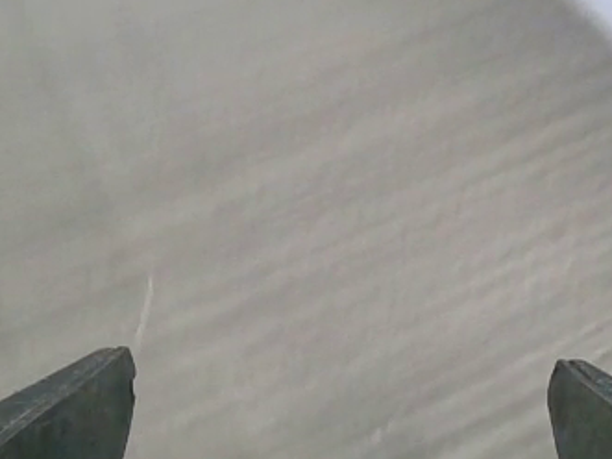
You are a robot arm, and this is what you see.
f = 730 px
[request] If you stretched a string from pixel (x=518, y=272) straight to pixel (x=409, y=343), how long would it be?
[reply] My estimate is 2.0 in.
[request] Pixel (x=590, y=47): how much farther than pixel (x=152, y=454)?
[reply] By about 3.9 in.
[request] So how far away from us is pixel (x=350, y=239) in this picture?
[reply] About 10.8 in from the camera.
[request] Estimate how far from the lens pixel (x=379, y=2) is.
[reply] Roughly 14.2 in.
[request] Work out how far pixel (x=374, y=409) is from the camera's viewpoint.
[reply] 9.1 in.
